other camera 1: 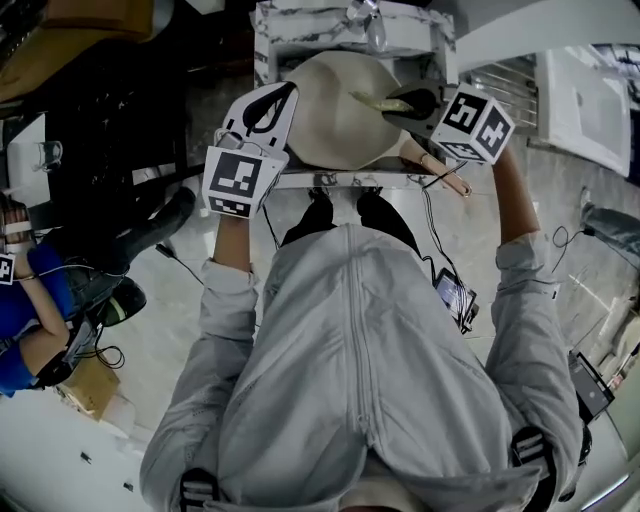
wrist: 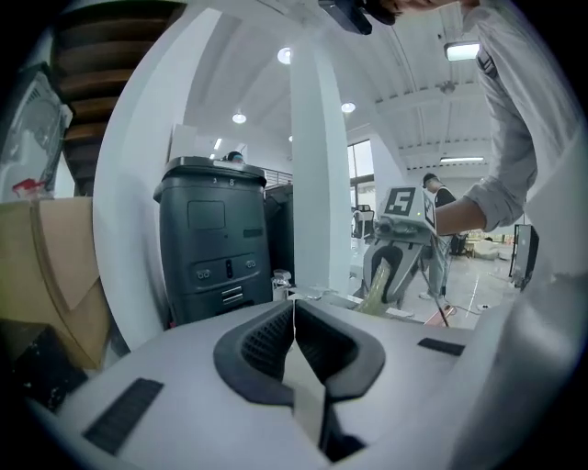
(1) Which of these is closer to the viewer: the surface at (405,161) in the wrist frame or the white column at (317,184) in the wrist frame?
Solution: the white column at (317,184) in the wrist frame
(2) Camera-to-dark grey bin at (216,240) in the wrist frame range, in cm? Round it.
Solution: Roughly 57 centimetres.
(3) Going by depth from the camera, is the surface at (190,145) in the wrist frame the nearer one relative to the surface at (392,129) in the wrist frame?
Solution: yes
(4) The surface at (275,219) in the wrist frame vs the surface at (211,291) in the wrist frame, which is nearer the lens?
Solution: It's the surface at (211,291) in the wrist frame.
